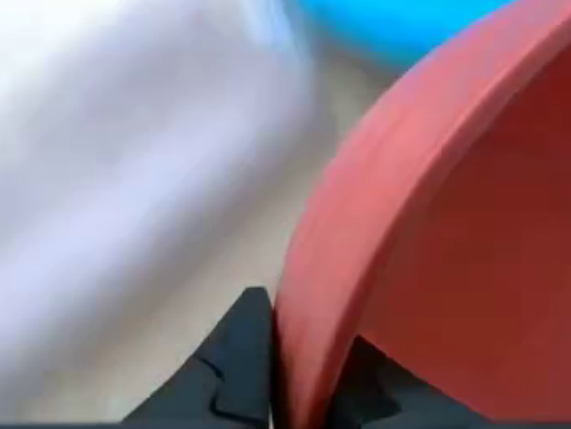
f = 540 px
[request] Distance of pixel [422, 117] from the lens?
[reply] 8.1cm
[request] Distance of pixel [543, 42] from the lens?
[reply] 7.1cm
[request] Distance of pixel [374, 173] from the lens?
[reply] 8.4cm
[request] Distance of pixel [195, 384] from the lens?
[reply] 6.5cm
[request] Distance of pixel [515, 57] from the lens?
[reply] 7.1cm
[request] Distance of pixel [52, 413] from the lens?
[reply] 26.6cm
